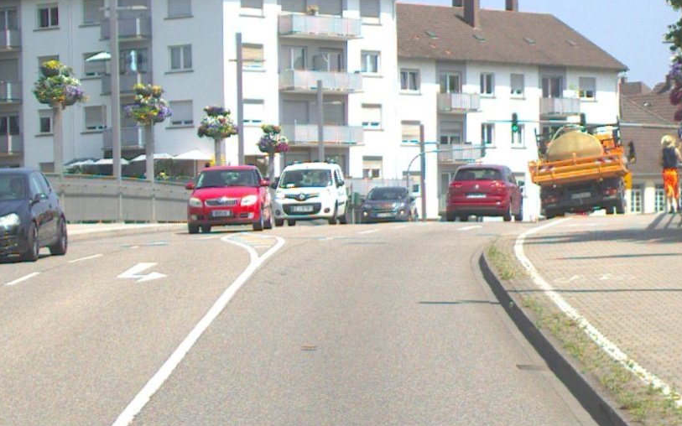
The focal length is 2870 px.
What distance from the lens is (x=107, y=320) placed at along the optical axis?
95.9 feet

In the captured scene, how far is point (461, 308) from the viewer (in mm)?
31439

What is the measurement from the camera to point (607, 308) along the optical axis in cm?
2896

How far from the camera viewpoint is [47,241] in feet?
146

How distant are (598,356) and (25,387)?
4889mm

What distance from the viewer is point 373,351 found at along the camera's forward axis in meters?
25.5

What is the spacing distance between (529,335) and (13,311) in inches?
242

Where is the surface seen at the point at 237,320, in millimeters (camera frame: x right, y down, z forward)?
(-1053, 1089, 29299)

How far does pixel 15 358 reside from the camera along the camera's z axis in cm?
2477

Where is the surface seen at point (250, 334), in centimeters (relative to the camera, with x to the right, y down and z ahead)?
(-88, 116, 2773)

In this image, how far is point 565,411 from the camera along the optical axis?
20541mm

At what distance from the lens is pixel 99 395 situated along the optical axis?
21232 mm

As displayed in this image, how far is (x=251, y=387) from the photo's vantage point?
72.0ft

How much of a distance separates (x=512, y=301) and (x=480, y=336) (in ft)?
16.6

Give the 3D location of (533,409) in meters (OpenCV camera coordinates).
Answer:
(1.39, 1.41, 20.70)

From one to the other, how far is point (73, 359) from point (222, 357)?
1.36 m
